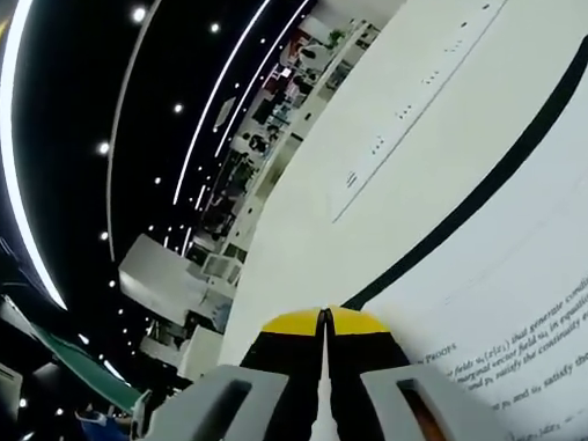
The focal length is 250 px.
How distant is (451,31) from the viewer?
163 mm

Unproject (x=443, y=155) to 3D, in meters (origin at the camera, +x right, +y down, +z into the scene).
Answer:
(0.092, -0.039, 0.127)

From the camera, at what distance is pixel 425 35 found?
230 millimetres

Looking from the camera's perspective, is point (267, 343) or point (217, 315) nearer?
point (267, 343)

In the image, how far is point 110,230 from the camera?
10.208 ft

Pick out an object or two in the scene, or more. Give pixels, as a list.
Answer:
- printed page (566, 291)

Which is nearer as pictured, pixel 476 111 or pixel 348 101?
pixel 476 111

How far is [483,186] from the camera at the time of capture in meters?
0.088

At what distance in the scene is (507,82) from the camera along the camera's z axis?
0.084 meters

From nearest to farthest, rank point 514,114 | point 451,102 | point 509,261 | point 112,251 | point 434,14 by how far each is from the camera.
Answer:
point 509,261
point 514,114
point 451,102
point 434,14
point 112,251

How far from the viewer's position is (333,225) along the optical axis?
0.796 ft

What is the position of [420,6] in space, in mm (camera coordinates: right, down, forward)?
(253, -449, 311)

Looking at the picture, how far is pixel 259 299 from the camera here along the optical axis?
0.380 meters

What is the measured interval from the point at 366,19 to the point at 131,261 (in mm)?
5218

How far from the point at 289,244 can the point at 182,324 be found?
4.591 m

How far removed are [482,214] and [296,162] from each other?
0.669m

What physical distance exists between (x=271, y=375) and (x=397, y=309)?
6.7cm

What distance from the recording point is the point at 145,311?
421.5 centimetres
